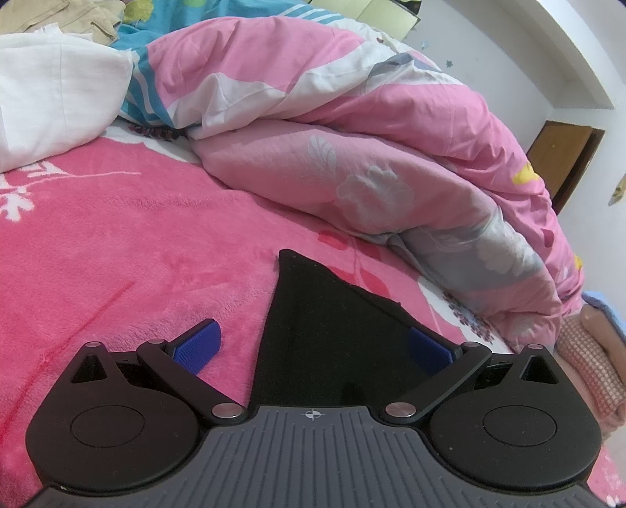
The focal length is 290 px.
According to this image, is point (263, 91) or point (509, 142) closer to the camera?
point (263, 91)

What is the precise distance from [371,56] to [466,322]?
1.307 ft

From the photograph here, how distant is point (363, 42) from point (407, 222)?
25.1 centimetres

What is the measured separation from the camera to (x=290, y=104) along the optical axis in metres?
0.28

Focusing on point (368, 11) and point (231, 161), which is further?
point (368, 11)

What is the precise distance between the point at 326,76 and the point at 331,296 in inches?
8.95

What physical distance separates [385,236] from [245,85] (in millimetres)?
284

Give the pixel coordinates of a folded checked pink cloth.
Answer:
(587, 371)

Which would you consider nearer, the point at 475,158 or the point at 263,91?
the point at 263,91

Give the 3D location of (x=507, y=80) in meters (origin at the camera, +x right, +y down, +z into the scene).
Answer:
(1.782, -1.662, 1.901)

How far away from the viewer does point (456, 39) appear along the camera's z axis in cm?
178.1

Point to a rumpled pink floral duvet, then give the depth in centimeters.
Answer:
(352, 156), 31.0 centimeters

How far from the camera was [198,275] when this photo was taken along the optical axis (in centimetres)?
17.3

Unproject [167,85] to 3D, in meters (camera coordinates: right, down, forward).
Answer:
(-0.166, -0.199, 0.262)

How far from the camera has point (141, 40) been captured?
288mm

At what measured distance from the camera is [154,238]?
0.565 ft

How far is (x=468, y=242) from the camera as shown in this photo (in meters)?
0.39

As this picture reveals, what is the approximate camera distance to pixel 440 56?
188.6 centimetres

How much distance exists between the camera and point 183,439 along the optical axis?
0.05m
